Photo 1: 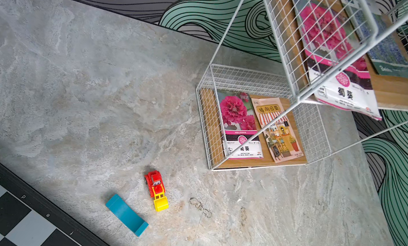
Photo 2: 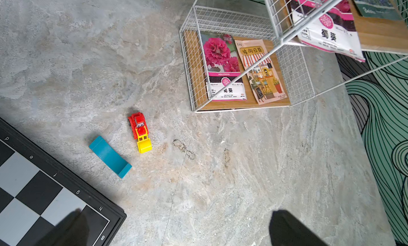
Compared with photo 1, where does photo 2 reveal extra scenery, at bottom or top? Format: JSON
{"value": "bottom"}
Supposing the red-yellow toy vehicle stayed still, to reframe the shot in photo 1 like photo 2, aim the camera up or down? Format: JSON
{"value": "down"}
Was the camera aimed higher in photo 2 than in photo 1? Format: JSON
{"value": "no"}
